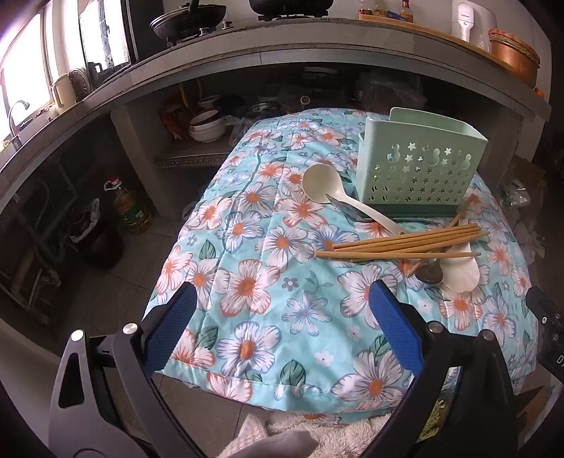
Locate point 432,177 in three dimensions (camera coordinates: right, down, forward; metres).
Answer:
(0.201, -0.062, 0.236)

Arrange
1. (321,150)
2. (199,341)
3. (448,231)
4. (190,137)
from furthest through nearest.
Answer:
(190,137), (321,150), (448,231), (199,341)

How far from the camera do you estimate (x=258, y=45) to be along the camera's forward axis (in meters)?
0.378

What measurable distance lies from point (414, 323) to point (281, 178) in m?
0.298

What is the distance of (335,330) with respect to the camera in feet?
0.605

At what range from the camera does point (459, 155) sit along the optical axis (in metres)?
0.202

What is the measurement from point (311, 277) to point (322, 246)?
47 millimetres

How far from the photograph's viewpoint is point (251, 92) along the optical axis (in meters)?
0.981

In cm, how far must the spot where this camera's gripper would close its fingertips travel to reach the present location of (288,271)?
10.7

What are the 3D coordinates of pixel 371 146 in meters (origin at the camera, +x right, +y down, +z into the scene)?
(0.100, -0.087, 0.219)

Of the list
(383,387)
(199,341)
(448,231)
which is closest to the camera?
(383,387)

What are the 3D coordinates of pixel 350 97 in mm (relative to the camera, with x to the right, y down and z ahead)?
(303, -569, 823)

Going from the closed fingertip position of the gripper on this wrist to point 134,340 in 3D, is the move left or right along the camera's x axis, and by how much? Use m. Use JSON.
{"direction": "left", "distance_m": 0.055}

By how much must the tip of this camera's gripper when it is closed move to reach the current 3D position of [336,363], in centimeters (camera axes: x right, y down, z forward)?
(4.8, 9.2, 3.2)

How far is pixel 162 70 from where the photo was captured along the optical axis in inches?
17.07

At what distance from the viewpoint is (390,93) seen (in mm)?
519

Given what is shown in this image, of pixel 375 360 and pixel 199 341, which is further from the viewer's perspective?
pixel 199 341

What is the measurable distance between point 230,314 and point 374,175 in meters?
0.233

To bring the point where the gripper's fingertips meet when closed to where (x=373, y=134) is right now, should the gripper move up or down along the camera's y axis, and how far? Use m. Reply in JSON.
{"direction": "up", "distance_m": 0.132}

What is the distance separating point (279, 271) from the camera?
23.6 centimetres

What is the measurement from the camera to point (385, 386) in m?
0.139

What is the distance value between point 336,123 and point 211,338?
48.6 cm

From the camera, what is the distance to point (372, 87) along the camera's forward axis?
1.798 feet

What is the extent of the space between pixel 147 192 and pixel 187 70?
0.680 m

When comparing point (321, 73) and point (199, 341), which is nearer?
point (199, 341)

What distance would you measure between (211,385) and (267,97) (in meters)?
0.998

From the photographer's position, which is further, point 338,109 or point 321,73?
point 321,73
